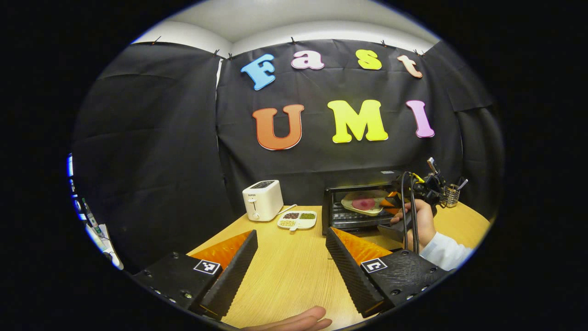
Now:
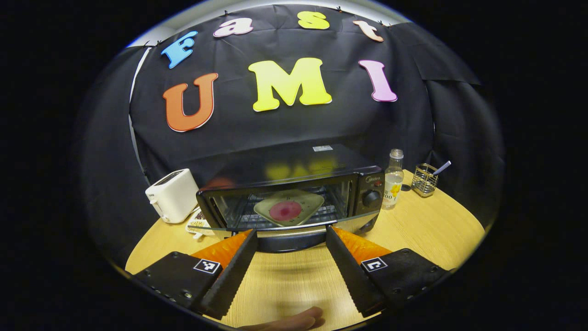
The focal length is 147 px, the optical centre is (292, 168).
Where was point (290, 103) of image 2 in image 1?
[359, 138]
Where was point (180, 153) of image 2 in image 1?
[268, 167]
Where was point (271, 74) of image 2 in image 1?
[345, 113]
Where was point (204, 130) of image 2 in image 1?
[291, 151]
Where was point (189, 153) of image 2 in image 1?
[275, 168]
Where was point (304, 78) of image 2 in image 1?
[368, 118]
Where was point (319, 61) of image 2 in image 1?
[379, 103]
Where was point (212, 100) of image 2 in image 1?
[301, 128]
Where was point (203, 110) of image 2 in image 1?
[292, 135]
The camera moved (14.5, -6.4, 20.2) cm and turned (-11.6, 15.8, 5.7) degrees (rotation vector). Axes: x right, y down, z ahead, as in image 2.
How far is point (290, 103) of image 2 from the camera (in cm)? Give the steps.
In image 1: (359, 138)
Lens distortion: too large to triangulate
Depth: about 54.1 cm
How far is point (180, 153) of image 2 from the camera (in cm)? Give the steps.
In image 1: (268, 167)
Lens distortion: too large to triangulate
Depth: about 53.3 cm
